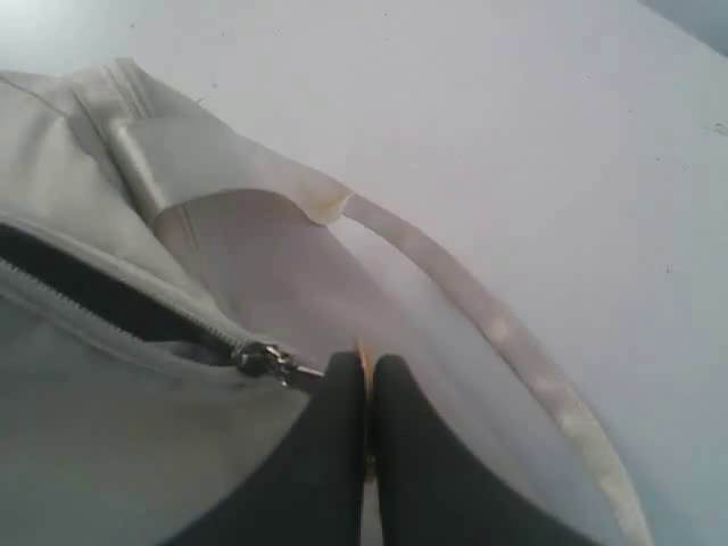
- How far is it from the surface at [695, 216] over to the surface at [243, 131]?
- 11.0 inches.
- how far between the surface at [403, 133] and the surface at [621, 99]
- 5.2 inches.
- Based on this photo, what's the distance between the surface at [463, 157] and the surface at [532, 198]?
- 1.9 inches.
